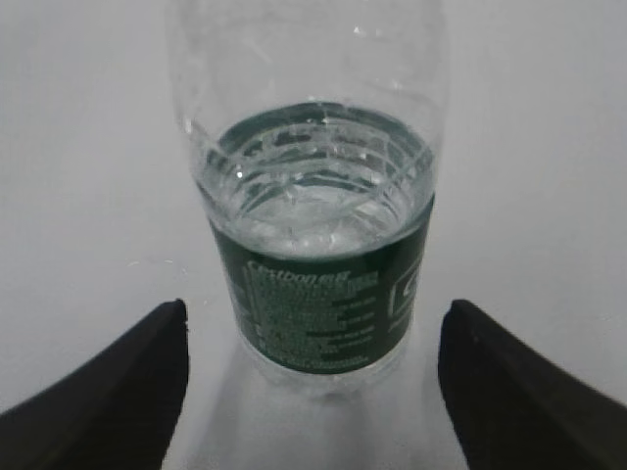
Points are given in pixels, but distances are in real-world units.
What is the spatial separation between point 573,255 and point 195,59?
0.256 m

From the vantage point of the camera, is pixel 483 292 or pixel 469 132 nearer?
pixel 483 292

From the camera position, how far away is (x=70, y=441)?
0.217 feet

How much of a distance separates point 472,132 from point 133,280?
0.185 m

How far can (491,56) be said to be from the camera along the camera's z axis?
312mm

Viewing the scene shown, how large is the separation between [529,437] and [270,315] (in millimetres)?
65

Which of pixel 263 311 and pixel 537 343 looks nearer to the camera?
pixel 263 311

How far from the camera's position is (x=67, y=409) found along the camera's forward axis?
74mm

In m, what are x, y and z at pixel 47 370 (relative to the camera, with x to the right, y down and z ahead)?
(-0.096, 0.055, 0.174)

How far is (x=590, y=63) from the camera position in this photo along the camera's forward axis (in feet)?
0.988

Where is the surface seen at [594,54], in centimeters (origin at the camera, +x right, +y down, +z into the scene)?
(17.7, -10.3, 30.7)

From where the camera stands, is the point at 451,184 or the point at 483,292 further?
the point at 451,184

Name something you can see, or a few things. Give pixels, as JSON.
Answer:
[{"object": "bottle", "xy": [313, 196]}]

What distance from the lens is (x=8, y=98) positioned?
0.981ft

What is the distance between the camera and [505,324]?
179 mm

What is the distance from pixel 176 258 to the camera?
0.208 metres

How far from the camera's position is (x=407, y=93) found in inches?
11.32

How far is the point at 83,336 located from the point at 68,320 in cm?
1.1
